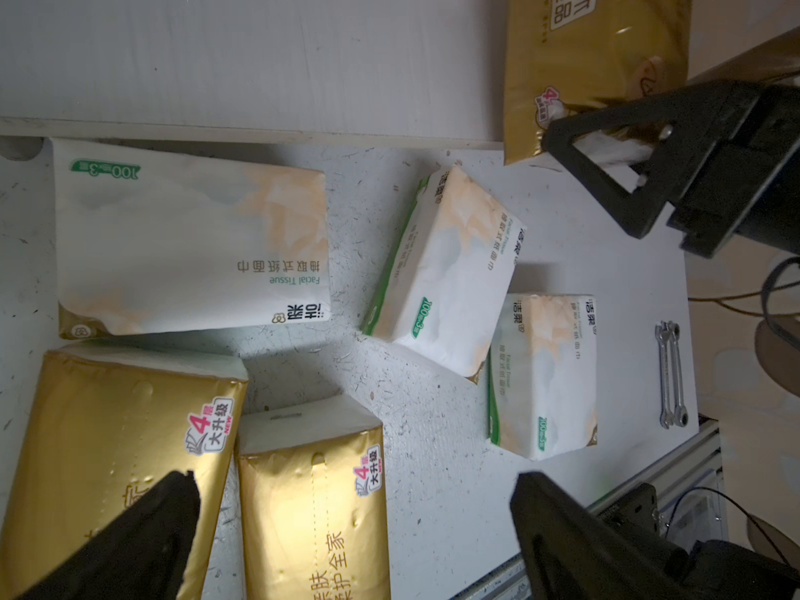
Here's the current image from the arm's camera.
depth reading for the white tissue box seen at <543, 357>: 11 inches
the white tissue box seen at <543, 357> width (real): 4 inches
viewer distance to the gold tissue pack seen at <309, 448>: 7 inches
